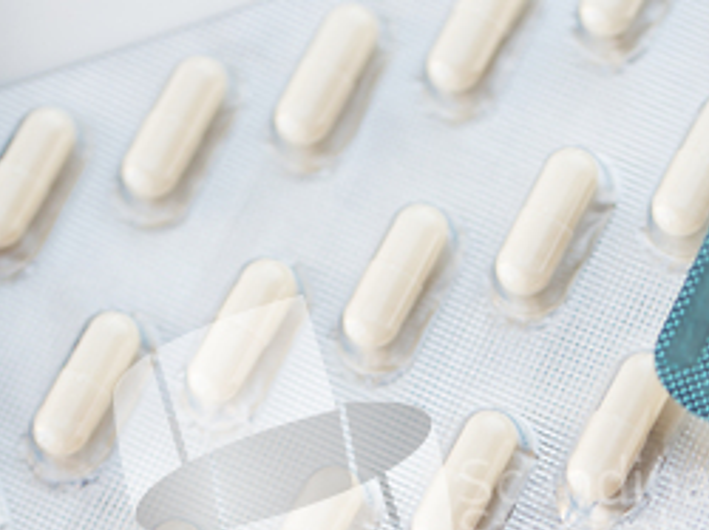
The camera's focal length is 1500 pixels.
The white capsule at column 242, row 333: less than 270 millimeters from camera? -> yes
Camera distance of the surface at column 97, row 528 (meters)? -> Estimated at 0.143 meters.
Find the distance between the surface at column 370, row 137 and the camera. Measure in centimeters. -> Estimated at 14.5 centimeters.
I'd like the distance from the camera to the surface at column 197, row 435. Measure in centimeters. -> 14.3 centimeters, roughly.
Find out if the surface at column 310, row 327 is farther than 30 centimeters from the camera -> no
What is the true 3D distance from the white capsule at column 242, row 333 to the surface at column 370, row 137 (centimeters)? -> Somewhere around 2.3 centimeters.
